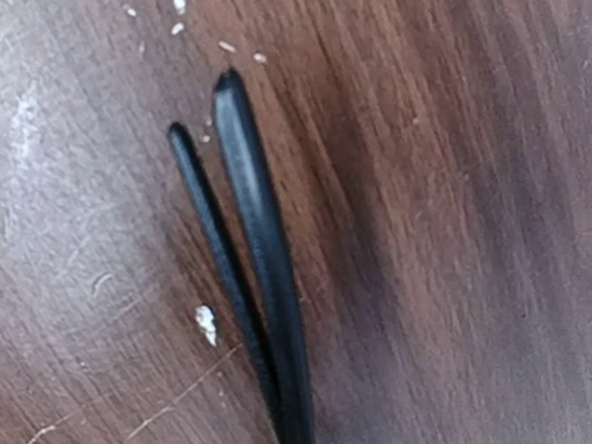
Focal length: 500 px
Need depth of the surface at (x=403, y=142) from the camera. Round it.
0.09m

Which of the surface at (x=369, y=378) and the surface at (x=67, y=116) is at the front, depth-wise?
the surface at (x=67, y=116)

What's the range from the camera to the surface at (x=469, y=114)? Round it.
0.09m

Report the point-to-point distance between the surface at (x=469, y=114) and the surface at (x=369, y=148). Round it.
0.02m

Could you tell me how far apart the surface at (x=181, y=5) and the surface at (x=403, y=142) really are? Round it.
0.05m

